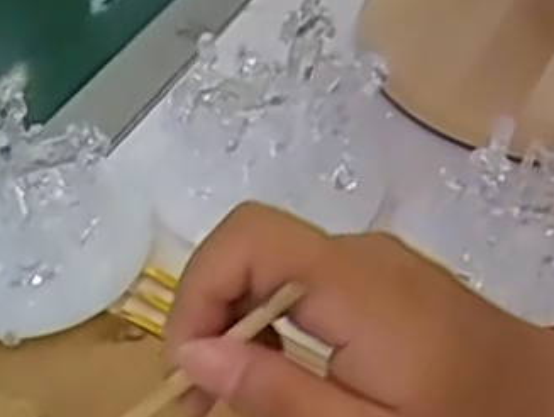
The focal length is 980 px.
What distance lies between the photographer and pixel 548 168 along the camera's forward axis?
51.5 cm

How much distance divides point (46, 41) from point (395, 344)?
1.150 meters

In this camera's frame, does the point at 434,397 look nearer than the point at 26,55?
Yes

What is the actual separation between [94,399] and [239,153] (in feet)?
0.470

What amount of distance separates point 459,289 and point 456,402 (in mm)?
40

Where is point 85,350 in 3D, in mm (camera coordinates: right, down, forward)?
(-88, 66, 446)

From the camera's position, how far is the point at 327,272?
0.828 ft

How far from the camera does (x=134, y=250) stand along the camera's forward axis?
1.632 feet

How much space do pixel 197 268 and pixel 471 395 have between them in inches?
3.05

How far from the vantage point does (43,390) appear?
0.426 metres

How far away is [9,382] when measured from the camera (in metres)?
0.424

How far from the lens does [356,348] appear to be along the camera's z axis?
0.252m

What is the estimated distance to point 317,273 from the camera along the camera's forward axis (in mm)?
251

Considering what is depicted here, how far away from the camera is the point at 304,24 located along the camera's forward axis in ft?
1.425

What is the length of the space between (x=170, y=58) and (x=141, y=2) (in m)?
0.704

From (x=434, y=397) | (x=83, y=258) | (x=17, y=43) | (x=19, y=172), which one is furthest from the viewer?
(x=17, y=43)

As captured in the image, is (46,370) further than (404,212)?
No

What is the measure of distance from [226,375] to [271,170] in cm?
26.1

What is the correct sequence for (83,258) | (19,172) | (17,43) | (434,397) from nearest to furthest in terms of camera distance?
(434,397)
(19,172)
(83,258)
(17,43)

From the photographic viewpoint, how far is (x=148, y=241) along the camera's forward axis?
1.637ft

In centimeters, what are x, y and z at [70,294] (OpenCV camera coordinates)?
(-10.7, 4.4, 49.9)

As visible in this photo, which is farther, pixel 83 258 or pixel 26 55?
pixel 26 55

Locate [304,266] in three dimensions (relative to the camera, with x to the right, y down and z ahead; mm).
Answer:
(7, 15, 250)
